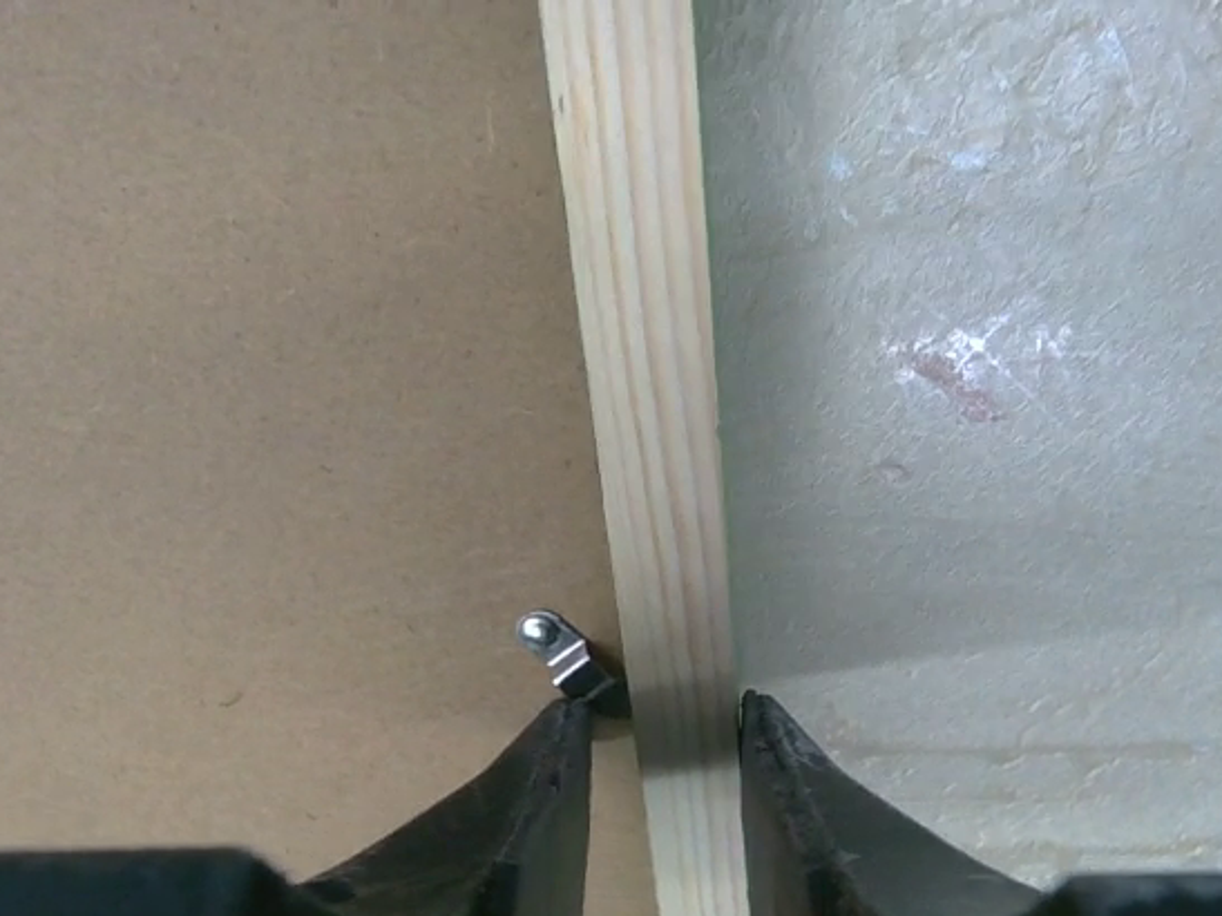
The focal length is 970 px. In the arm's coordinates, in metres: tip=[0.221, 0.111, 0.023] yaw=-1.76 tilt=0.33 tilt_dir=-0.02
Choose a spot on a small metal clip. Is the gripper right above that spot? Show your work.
Small metal clip: pixel (552, 637)
Spot straight below the gripper: (657, 698)
Error right in the picture ≈ -0.018 m
Error up in the picture ≈ 0.003 m
Picture right, in the arm's axes = (cos(yaw), sin(yaw)) = (cos(-1.76), sin(-1.76)) = (-0.188, -0.982)
Picture up, in the arm's axes = (-sin(yaw), cos(yaw)) = (0.982, -0.188)
Move = error right · picture right + error up · picture up = -0.018 · (-0.188, -0.982) + 0.003 · (0.982, -0.188) = (0.006, 0.017) m
Goal = tip + move = (0.221, 0.111) + (0.006, 0.017) = (0.227, 0.128) m
Distance to move = √(0.006² + 0.017²) = 0.018 m
Lined up (within 0.02 m)? 0.018 < 0.02, so yes
